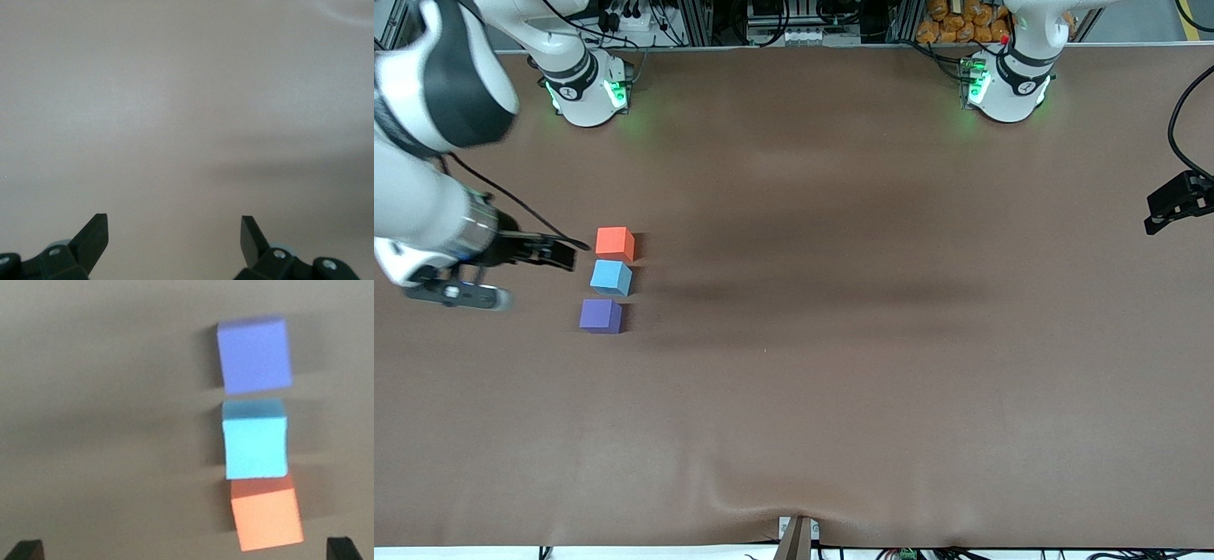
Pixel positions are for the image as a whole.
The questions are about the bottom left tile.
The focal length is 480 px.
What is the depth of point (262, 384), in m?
0.438
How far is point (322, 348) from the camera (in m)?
0.484
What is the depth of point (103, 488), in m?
0.532
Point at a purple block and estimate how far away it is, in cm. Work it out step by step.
Position in the image: (254, 353)
Edges: (251, 320), (258, 391)
Size in the image = √((258 − 251)² + (391 − 320)²) = 71 px
Physical size ≈ 6.5 cm
Depth = focal length × physical size / size in the image = 480 × 6.5 / 71 = 43.9 cm
